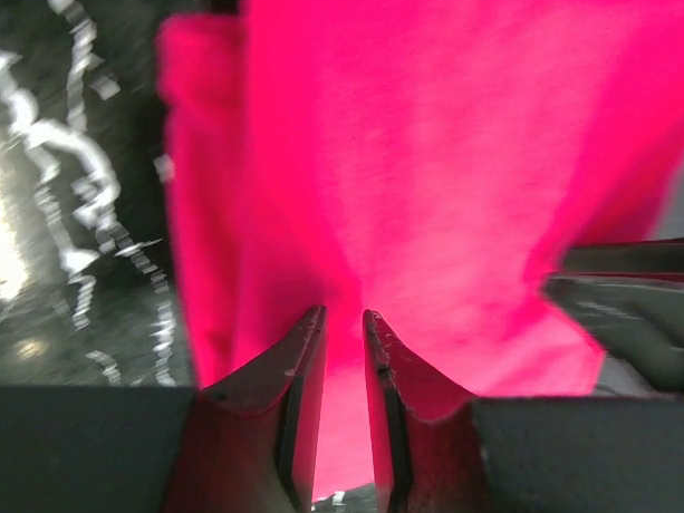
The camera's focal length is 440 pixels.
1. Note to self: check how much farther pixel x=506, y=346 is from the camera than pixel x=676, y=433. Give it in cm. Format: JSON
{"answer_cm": 17.8}
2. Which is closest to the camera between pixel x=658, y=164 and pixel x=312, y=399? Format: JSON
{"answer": "pixel x=312, y=399"}
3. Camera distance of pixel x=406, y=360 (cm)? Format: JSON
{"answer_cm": 9.6}
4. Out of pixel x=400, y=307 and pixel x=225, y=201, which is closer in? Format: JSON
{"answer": "pixel x=225, y=201"}
